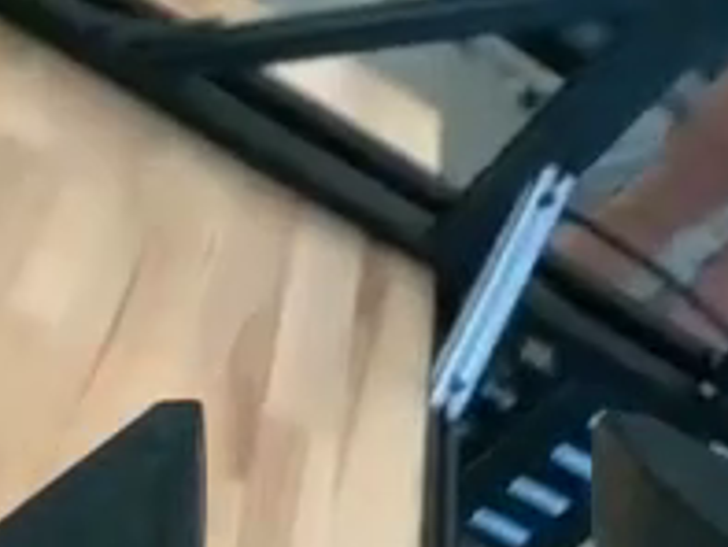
far object pixel x=659, y=312 vs pixel x=448, y=205: pixel x=659, y=312
far object pixel x=127, y=127 vs pixel x=349, y=534: pixel x=127, y=127
far object pixel x=400, y=397 vs pixel x=72, y=319: pixel x=400, y=397
camera range to pixel x=275, y=401 (metres): 0.645
